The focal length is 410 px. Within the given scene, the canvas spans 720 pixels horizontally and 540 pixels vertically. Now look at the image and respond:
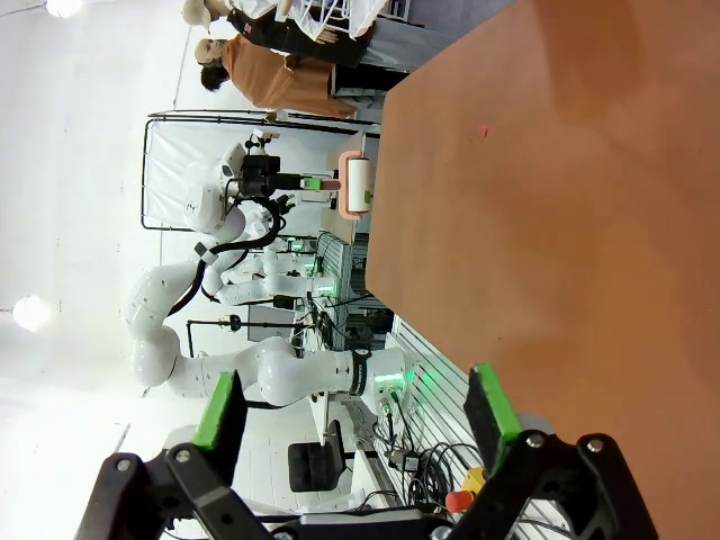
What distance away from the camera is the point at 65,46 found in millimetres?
2449

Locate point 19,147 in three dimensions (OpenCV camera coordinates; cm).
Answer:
(-297.7, -113.5, 251.6)

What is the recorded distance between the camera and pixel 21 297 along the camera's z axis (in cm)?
274.6

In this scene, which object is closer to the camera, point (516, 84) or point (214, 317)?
point (516, 84)

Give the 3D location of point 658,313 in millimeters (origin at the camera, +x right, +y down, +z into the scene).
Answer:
(271, 32, 300)

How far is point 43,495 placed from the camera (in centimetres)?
166.8

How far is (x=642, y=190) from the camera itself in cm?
32.4

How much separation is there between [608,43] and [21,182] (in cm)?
396.5

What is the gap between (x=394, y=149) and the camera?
1.160 metres

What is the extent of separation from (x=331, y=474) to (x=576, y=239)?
6.912 ft

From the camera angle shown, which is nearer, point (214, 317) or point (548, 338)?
point (548, 338)

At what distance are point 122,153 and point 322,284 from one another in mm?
2095

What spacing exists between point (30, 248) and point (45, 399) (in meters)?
1.308

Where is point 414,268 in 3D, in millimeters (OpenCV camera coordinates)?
(127, -23, 955)

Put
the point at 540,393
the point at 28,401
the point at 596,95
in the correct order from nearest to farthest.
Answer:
1. the point at 596,95
2. the point at 540,393
3. the point at 28,401

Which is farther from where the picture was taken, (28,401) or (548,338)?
(28,401)

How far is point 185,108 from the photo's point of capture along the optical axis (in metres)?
2.839

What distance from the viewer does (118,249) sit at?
9.597 feet

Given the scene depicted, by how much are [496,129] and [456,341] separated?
1.225ft

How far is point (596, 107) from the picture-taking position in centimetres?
38.4

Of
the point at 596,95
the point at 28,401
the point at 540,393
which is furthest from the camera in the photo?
the point at 28,401

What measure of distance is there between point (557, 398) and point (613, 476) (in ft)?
1.297

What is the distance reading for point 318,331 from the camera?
7.069ft
